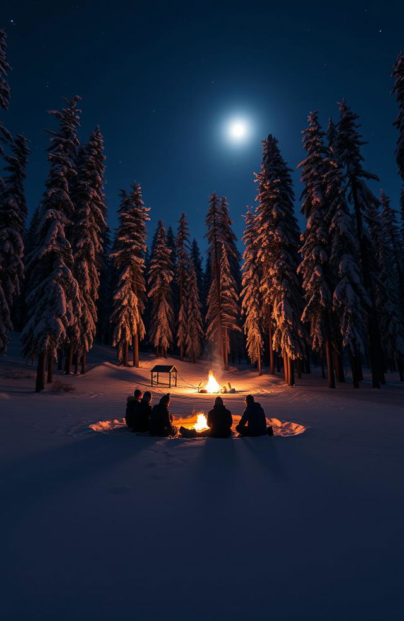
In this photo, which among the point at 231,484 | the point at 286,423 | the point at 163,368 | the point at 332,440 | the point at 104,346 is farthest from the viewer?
the point at 104,346

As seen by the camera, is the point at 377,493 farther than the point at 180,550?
Yes

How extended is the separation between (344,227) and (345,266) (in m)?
2.49

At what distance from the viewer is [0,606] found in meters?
2.40

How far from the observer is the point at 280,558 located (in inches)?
118

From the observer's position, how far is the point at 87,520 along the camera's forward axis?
3.72 meters

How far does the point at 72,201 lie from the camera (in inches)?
955

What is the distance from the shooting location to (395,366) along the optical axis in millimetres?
46688

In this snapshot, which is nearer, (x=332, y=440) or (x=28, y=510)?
(x=28, y=510)

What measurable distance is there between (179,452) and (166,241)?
109ft

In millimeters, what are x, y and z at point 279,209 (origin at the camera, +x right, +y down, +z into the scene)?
(5771, -7514, 22312)

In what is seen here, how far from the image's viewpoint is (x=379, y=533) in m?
3.46

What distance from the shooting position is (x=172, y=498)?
4352 millimetres

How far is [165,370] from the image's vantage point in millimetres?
22297

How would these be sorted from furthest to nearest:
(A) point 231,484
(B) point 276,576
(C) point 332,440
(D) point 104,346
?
(D) point 104,346
(C) point 332,440
(A) point 231,484
(B) point 276,576

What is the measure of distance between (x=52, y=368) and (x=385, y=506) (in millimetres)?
20457

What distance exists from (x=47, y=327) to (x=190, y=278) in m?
25.3

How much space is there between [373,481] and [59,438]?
23.3 ft

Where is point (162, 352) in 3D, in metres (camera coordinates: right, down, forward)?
(-4.81, 5.12, 36.44)

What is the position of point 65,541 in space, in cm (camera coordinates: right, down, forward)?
(-150, 255, 329)

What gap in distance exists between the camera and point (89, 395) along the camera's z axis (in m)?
16.9

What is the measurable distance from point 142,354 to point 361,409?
101 feet
